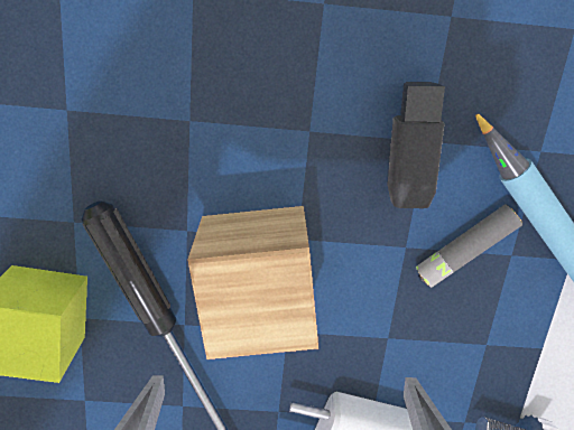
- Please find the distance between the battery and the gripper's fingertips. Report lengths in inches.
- roughly 3.9 inches
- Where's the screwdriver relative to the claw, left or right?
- left
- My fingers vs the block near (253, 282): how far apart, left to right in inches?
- left: 0.4 inches
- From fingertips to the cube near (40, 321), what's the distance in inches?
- roughly 3.9 inches
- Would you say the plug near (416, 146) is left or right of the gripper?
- right
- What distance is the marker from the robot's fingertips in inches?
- roughly 4.7 inches
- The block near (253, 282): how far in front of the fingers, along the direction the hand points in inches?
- roughly 1.3 inches
